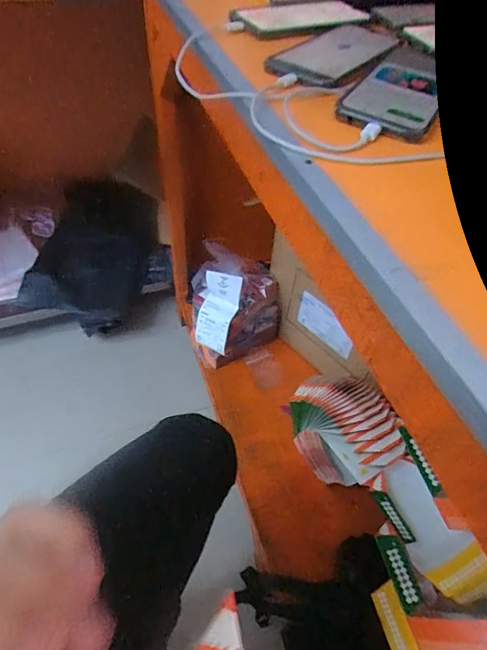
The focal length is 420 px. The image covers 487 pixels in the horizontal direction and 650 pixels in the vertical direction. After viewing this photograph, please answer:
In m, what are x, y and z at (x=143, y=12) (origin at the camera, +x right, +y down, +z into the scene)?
(-0.170, -0.531, 0.709)

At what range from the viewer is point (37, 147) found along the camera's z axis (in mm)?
1072

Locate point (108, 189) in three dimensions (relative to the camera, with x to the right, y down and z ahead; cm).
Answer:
(-38.7, -38.9, 120.1)

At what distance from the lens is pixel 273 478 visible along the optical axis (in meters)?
0.904

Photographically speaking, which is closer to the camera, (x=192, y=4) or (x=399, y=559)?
(x=399, y=559)

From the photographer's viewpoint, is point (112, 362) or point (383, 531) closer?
point (383, 531)

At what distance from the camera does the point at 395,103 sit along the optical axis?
0.349 meters

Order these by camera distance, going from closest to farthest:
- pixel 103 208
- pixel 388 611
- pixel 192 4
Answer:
1. pixel 388 611
2. pixel 192 4
3. pixel 103 208

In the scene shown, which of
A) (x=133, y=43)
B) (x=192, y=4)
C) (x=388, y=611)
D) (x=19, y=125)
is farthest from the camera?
(x=19, y=125)

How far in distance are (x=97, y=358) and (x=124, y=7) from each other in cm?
87.6

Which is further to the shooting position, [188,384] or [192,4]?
[188,384]

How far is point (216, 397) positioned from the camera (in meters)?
1.016

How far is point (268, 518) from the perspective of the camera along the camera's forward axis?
2.858 ft

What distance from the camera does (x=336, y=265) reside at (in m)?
0.849

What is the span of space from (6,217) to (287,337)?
99.1cm

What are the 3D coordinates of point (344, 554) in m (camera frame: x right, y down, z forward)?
(0.186, 0.421, 0.767)

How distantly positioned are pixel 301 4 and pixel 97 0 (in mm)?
337

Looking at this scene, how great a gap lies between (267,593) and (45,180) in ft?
3.839

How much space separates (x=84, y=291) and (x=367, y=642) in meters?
1.048

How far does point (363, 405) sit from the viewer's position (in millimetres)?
690

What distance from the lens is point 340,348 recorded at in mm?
931

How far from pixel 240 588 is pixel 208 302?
0.592 m

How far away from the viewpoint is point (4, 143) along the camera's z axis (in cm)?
109.1
